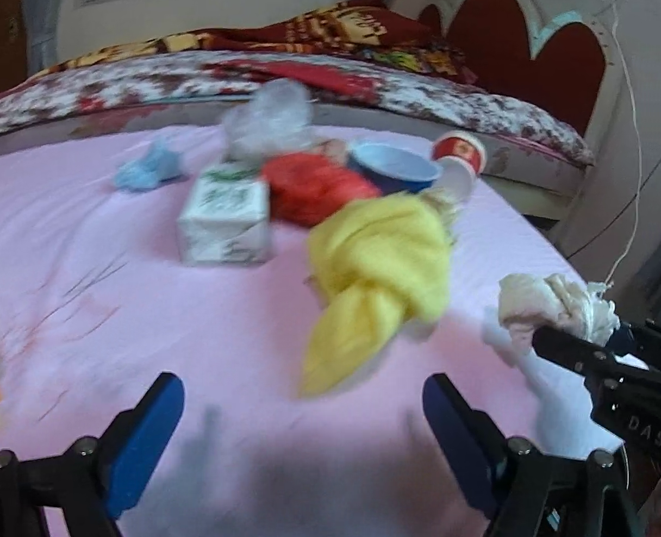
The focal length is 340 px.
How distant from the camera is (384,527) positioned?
10.8cm

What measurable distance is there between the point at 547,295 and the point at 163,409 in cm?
19.2

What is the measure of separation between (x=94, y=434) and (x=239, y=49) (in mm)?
1345

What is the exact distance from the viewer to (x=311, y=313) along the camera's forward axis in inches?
7.74

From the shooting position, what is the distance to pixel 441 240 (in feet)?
0.58

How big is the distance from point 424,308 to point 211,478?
0.422 feet

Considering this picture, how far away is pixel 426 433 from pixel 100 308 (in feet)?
0.65

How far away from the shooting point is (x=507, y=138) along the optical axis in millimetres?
689

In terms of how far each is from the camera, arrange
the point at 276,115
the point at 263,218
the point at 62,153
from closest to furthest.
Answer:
the point at 263,218
the point at 276,115
the point at 62,153

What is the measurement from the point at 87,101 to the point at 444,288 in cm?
60.2

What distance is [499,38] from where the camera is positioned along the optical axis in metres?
1.04

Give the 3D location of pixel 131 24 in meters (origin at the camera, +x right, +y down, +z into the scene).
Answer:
(-1.058, -1.400, 1.236)

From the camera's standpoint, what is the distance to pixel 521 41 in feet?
3.10

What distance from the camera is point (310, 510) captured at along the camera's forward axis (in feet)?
0.36

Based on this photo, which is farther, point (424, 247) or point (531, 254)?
point (531, 254)

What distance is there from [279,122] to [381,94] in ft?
1.34

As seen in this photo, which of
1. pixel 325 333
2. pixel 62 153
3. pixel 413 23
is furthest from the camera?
pixel 413 23

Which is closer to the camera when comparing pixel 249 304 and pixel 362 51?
pixel 249 304

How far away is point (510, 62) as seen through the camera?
103.2 centimetres

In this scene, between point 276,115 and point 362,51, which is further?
point 362,51

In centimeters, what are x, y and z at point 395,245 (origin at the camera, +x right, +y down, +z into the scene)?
(3.4, -1.2, 17.0)

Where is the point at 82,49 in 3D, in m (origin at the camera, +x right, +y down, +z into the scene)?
(-1.362, -1.299, 1.194)

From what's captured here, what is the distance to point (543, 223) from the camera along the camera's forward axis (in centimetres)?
96.1
